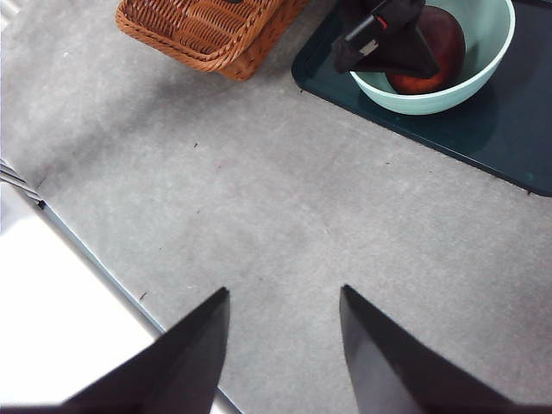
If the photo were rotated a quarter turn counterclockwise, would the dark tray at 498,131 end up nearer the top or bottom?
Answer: top
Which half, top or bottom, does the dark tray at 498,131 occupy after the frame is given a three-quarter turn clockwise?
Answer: top
